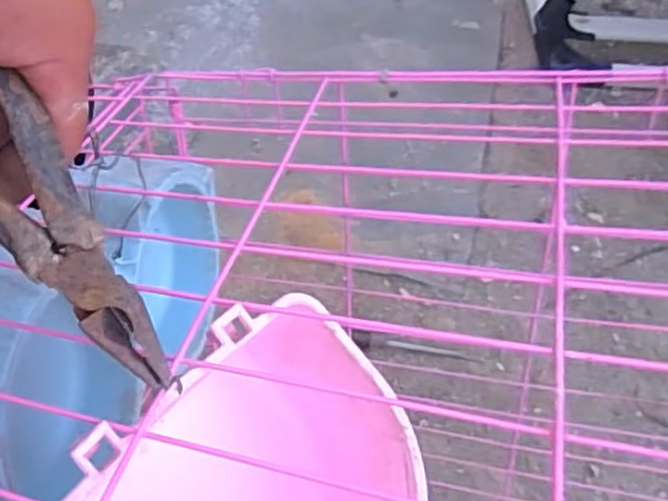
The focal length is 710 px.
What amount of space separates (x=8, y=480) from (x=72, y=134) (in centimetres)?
14.8

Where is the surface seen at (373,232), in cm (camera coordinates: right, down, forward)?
(4.2, -2.5, 99.0)

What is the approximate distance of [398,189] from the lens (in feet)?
3.478

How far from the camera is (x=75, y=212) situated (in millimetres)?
223

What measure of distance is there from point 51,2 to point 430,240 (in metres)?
0.838

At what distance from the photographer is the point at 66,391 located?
28.5 cm

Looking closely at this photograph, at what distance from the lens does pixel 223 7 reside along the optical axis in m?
1.171

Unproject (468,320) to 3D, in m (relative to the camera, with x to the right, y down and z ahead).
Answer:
(0.154, 0.087, 0.968)

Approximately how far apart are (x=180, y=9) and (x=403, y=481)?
40.47 inches

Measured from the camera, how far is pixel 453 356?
3.049 ft

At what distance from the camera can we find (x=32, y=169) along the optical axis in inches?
8.60

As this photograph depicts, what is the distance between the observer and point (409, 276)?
3.208 feet

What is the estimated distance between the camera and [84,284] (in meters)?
0.225

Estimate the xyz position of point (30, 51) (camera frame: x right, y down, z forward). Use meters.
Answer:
(-0.095, -0.063, 0.207)

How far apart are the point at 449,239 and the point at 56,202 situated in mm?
829

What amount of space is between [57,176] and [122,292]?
0.147 feet

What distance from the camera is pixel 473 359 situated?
0.930m
